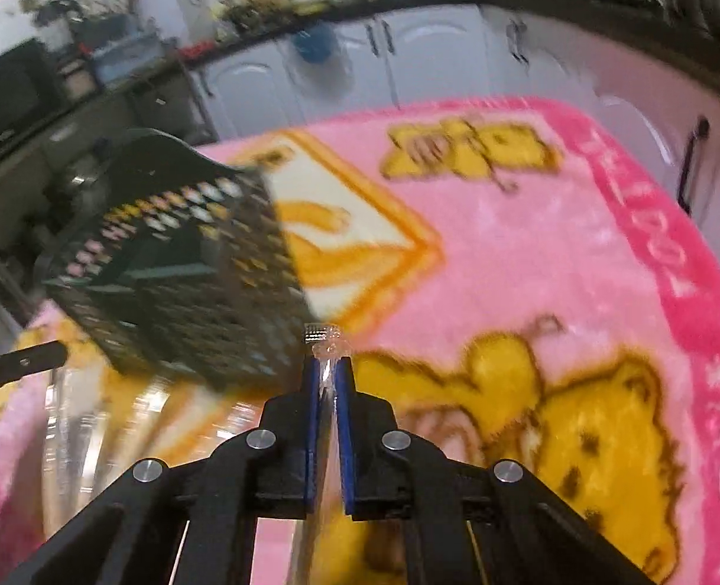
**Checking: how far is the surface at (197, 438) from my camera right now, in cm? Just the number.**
21.1

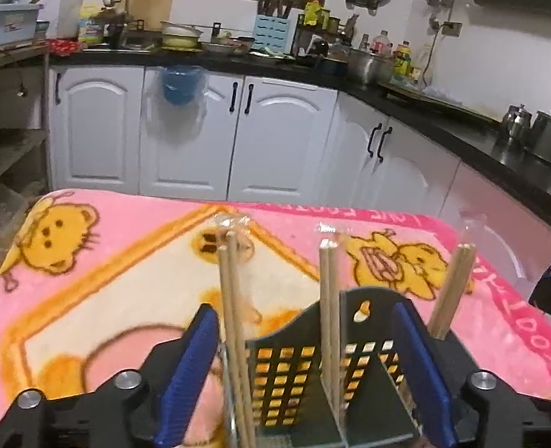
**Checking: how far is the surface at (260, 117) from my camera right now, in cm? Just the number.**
145.8

